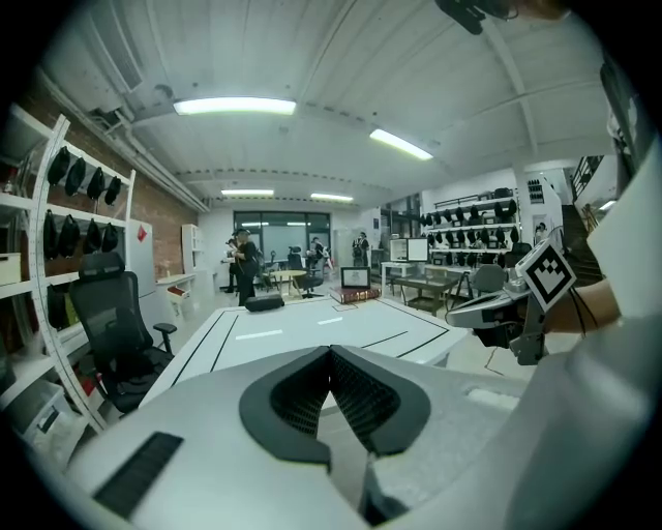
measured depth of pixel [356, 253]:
472 cm
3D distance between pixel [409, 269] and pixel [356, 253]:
201 cm
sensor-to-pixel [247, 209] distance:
448 cm
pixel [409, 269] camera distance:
293 cm
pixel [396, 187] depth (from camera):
422 cm
